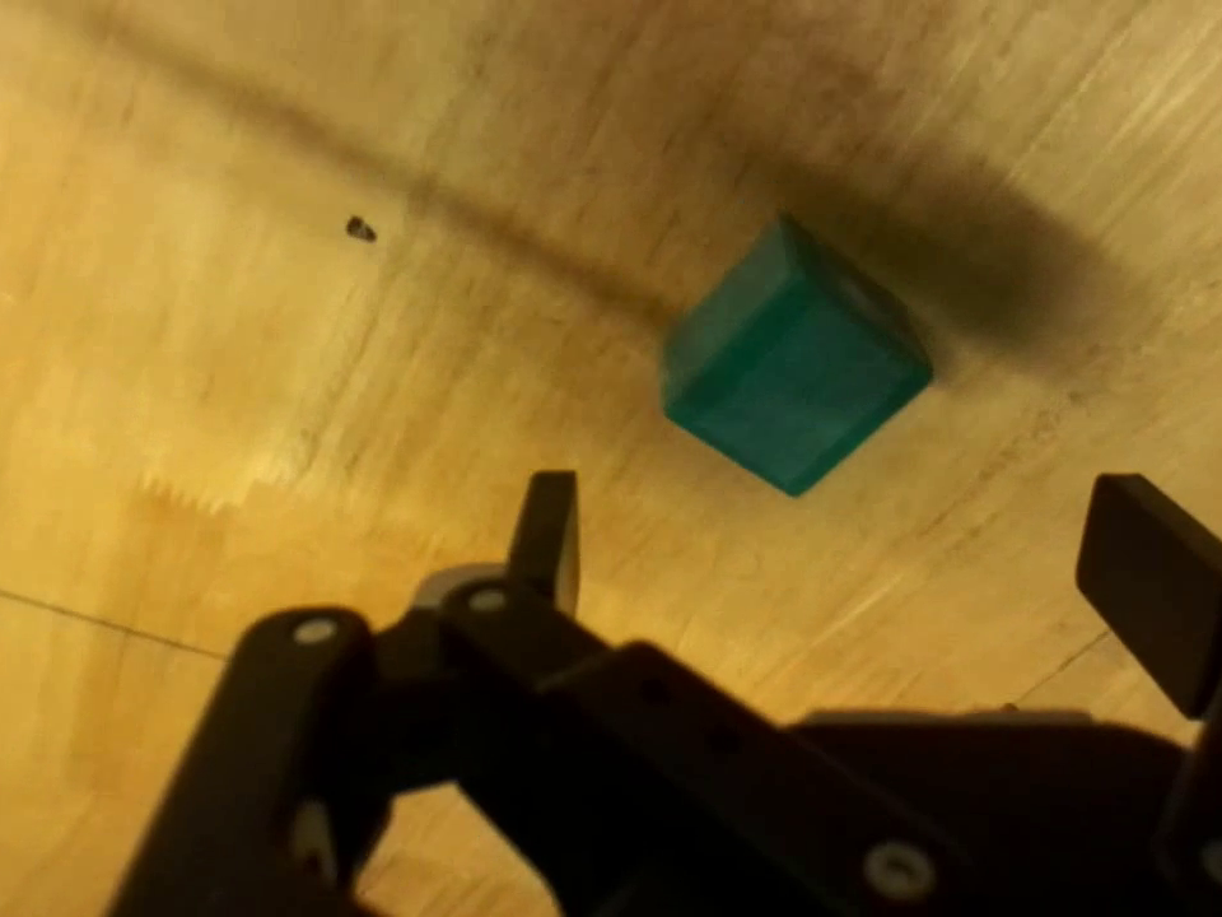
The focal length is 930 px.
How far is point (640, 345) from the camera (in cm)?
20.1
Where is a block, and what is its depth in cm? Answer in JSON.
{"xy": [798, 368], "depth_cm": 16.9}
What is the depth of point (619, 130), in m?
0.175
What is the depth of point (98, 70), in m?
0.170
